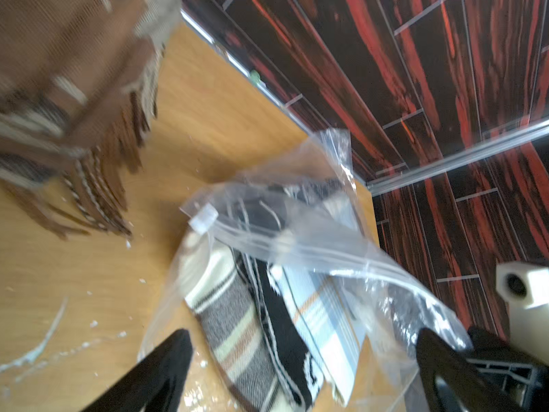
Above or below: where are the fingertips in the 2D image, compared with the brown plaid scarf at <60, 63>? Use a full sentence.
The fingertips appear below the brown plaid scarf at <60, 63> in the 2D image.
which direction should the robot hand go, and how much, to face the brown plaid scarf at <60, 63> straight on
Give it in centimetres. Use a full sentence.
Before approaching the brown plaid scarf at <60, 63>, the arm must first move 15.9 centimeters to the left and 9.9 centimeters up.
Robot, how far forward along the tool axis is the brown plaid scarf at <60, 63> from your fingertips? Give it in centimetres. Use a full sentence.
The approach-axis offset between the TCP and the brown plaid scarf at <60, 63> is 11.8 centimeters.
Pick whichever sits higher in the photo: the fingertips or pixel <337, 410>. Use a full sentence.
The fingertips are higher in the photo.
